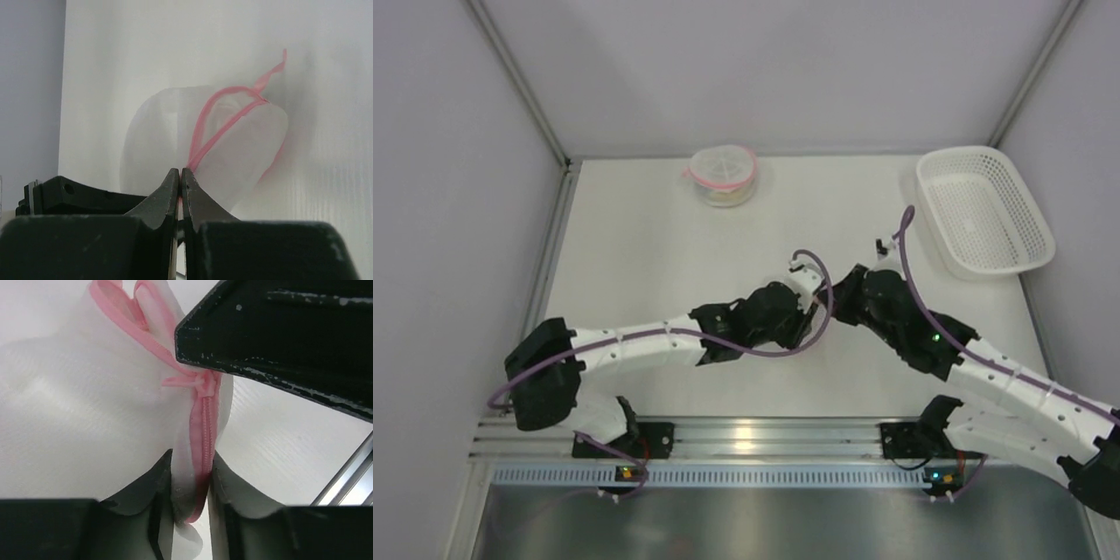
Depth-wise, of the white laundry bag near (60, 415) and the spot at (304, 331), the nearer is the spot at (304, 331).
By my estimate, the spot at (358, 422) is 28.9 centimeters from the camera.
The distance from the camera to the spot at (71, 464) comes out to 25.1 centimeters.
